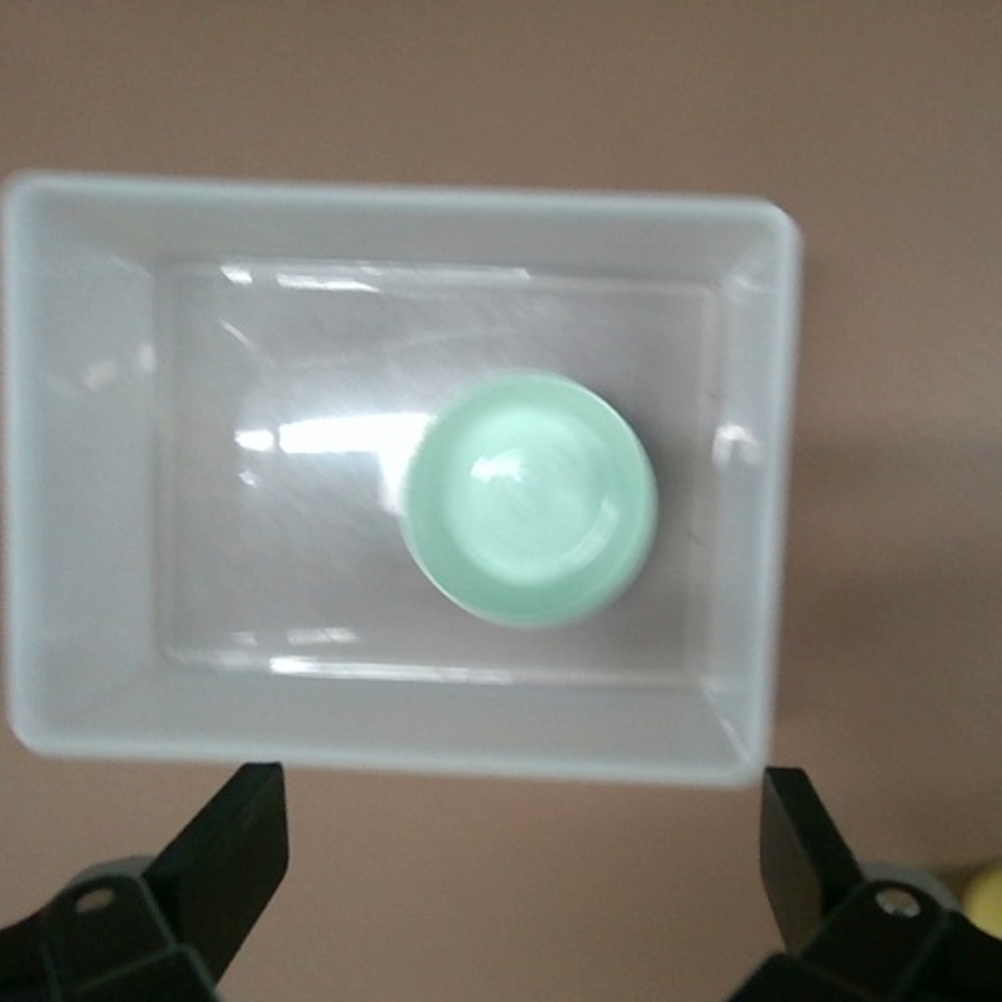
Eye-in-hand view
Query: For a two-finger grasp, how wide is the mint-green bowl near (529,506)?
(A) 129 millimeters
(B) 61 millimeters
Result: A
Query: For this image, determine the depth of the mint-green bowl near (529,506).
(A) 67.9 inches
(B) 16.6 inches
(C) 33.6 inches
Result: B
